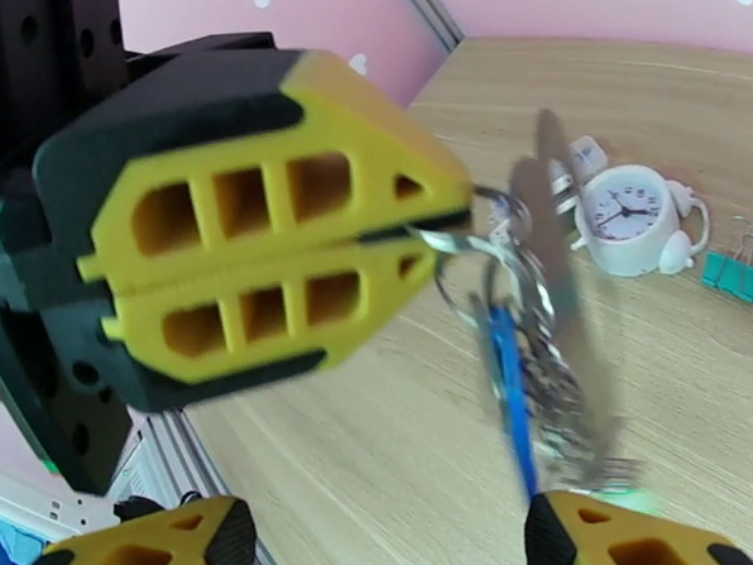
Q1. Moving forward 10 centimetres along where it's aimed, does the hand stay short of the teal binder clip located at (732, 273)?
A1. yes

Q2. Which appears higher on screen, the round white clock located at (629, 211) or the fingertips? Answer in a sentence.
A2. The round white clock located at (629, 211) is higher in the photo.

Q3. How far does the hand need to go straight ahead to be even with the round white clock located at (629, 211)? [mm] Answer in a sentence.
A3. The fingertips would draw level with the round white clock located at (629, 211) after a forward move of 316 millimetres.

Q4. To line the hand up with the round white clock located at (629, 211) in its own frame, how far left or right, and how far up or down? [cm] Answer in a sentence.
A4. It's 19.8 centimetres right and 6.5 centimetres down in the gripper's frame.

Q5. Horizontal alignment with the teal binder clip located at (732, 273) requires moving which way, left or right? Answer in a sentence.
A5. The lateral correction needed for the teal binder clip located at (732, 273) is to the right.

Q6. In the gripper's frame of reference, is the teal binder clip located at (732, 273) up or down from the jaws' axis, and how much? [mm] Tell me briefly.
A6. Move the gripper 76 millimetres down.

